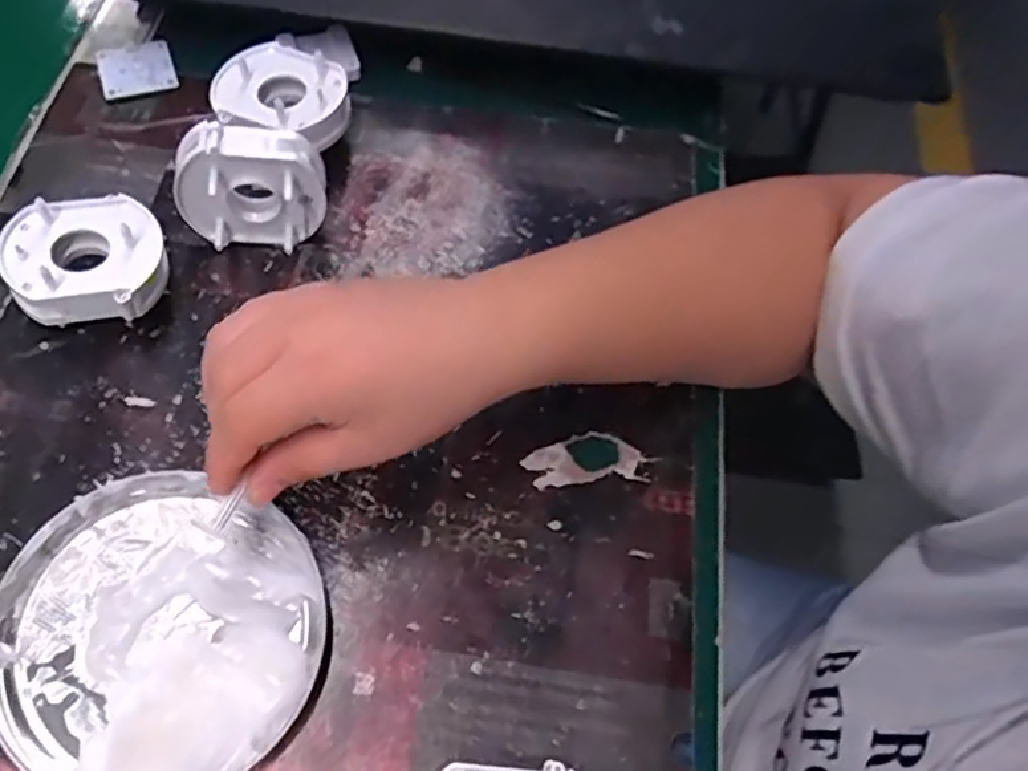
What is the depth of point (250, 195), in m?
0.353
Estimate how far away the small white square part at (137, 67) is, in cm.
44.7
